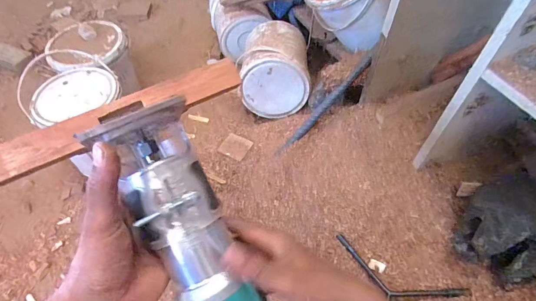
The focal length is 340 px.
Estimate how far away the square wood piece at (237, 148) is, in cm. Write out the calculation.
Endpoints: (223, 141), (247, 152)
Actual span ≈ 6.9 cm
Span in pixels = √((247 − 223)² + (152 − 141)²) = 26 px
Depth = focal length × actual span / span in pixels = 340 × 6.9 / 26 = 90.2 cm
